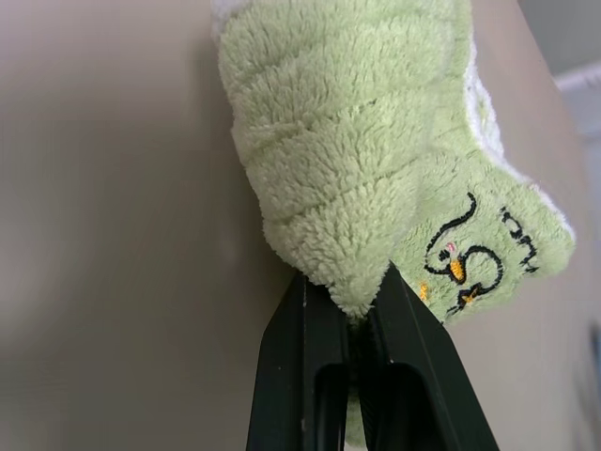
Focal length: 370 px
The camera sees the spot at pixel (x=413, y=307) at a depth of 6.7 cm.
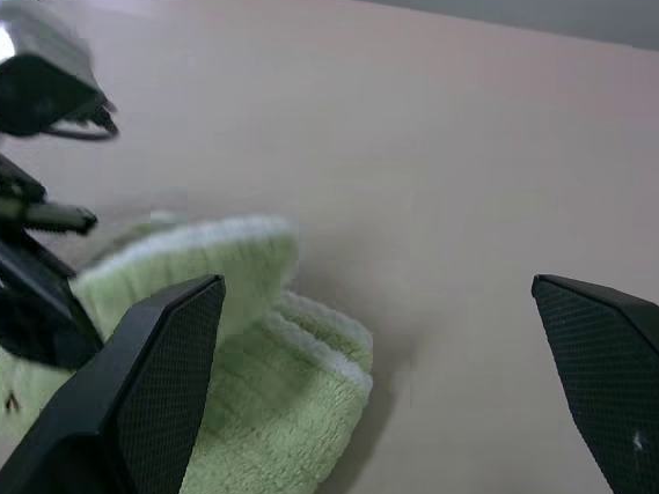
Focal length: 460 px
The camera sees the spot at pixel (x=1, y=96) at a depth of 16.0 cm.
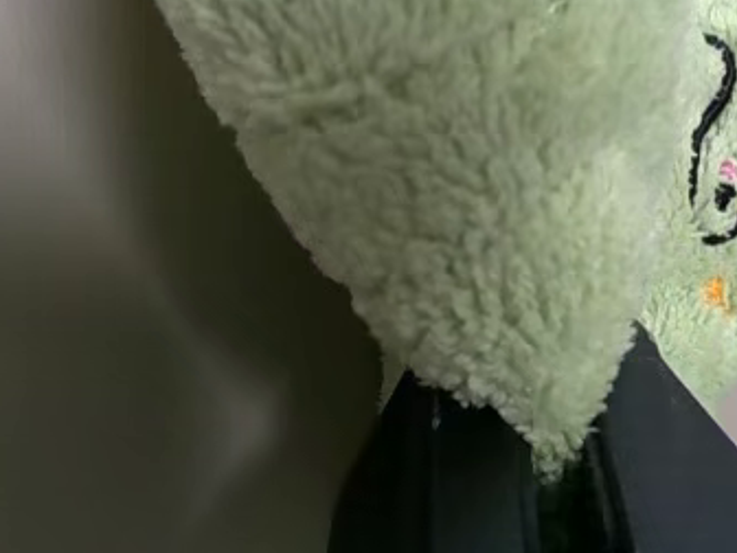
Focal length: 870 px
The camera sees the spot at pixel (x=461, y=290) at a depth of 6.5 cm.
